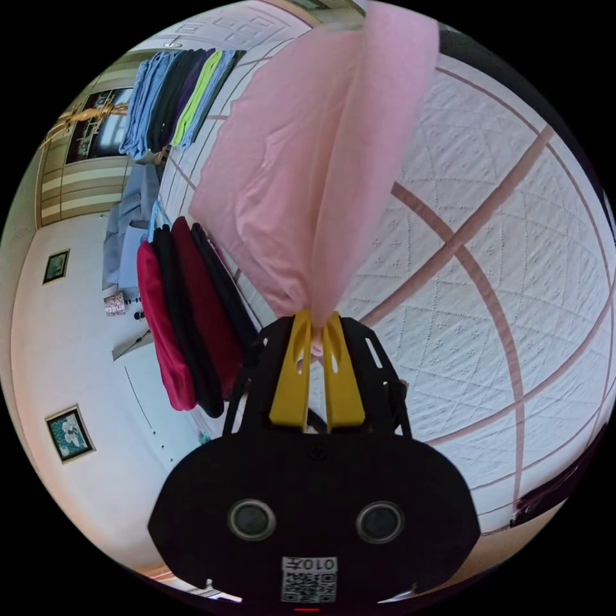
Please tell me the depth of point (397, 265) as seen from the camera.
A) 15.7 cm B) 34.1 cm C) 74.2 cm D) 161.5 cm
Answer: A)
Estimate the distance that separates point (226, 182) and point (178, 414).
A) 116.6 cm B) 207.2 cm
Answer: B)
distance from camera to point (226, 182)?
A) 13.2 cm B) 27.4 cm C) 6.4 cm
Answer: B)
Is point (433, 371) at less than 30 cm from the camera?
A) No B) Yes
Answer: B)
